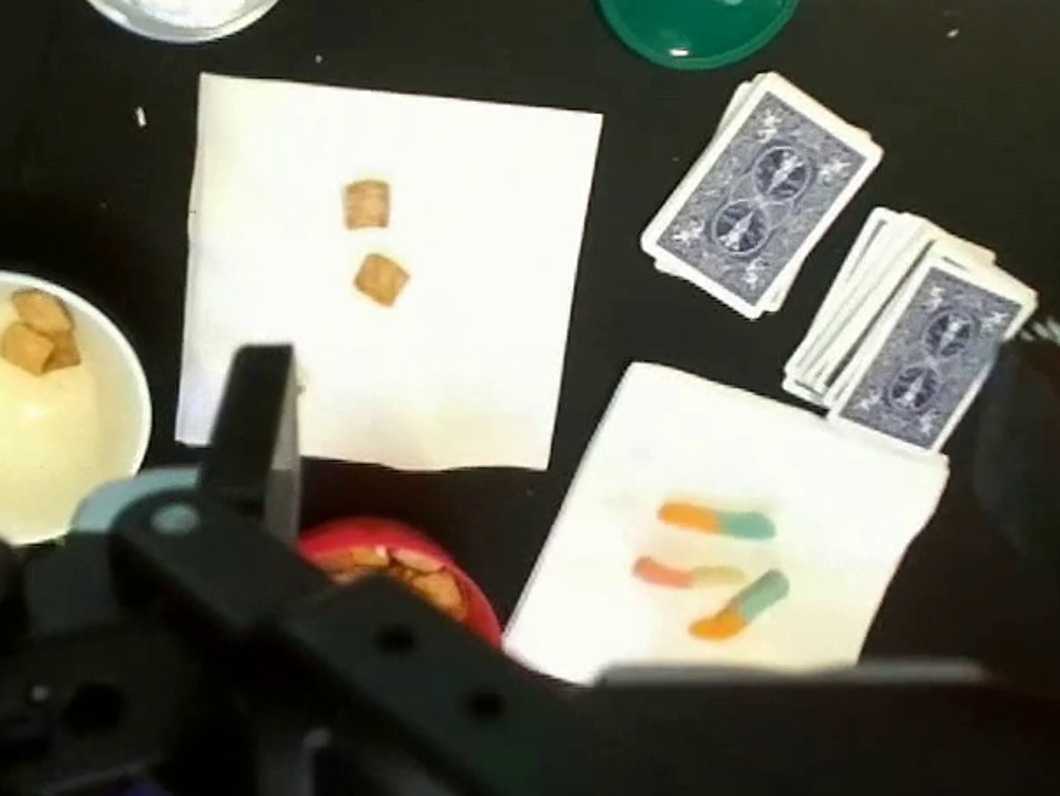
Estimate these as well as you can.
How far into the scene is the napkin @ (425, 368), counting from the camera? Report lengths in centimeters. 56.6 cm
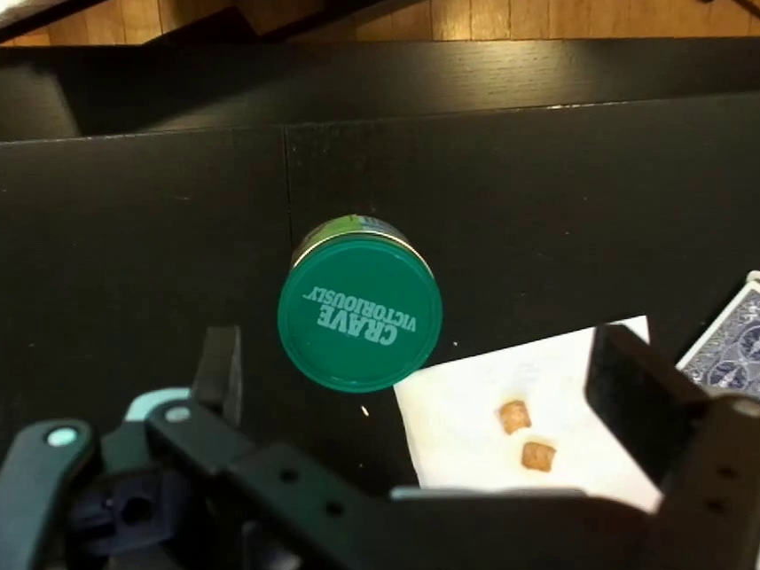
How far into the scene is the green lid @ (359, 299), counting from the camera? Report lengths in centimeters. 34.7 cm
